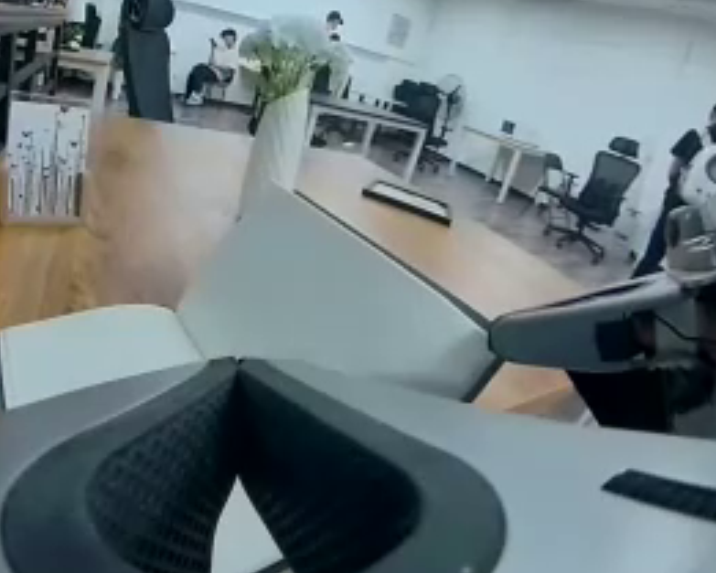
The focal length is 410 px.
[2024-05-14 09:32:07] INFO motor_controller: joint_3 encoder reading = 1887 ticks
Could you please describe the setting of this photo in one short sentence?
It is a bright, white-walled office or lab space with a wooden tabletop in front.
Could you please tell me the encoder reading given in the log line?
1887 ticks
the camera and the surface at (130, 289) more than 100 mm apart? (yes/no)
Yes.
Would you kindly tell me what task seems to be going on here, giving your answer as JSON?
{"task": "handling or opening a white book-like or folder-like object", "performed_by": "robot grippers"}
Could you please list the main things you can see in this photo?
There are dark gripper fingers, a white folder-like or book-like object, a vase of flowers, a framed item, office chairs, desks, a robot arm and some people.
